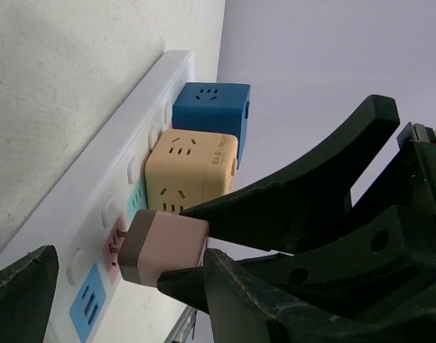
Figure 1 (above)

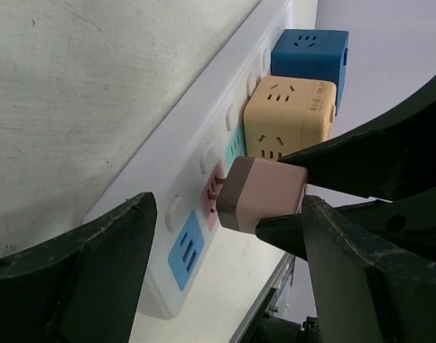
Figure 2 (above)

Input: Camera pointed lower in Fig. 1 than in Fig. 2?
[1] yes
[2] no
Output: 2
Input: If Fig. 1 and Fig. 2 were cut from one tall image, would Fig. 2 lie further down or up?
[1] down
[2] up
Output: 1
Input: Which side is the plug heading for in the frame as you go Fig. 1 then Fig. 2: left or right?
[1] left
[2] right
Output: 2
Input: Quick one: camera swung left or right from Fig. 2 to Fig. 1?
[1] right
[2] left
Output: 1
